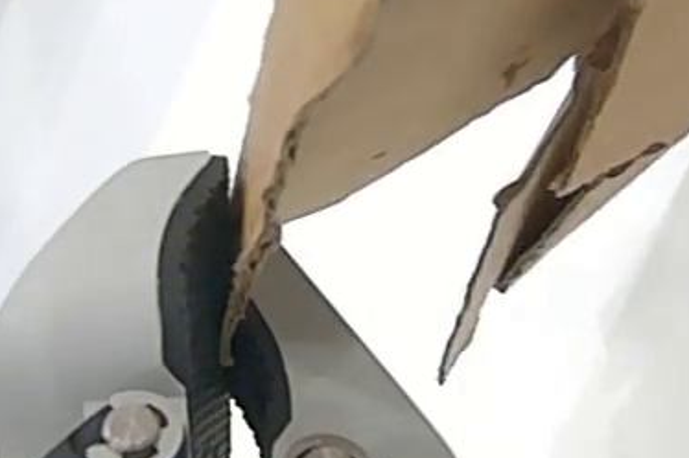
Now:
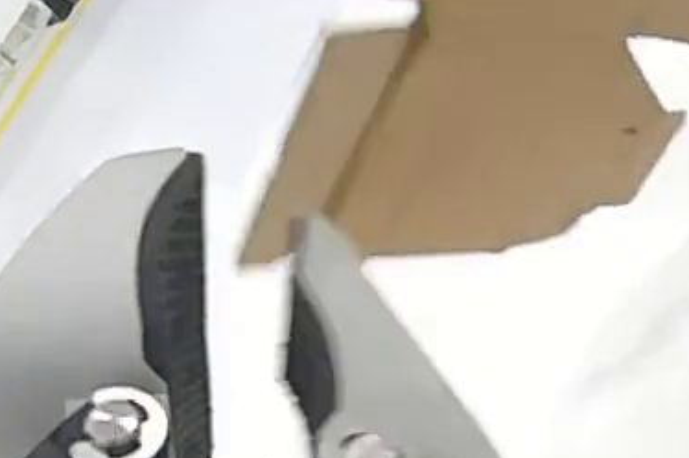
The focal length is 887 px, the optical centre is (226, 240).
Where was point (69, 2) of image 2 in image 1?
out of view
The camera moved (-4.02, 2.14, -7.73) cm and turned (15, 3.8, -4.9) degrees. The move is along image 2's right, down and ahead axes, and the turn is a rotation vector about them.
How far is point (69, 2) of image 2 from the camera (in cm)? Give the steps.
Same point in image 1: out of view, so can't triangulate
Estimated depth ~ 300.3 cm
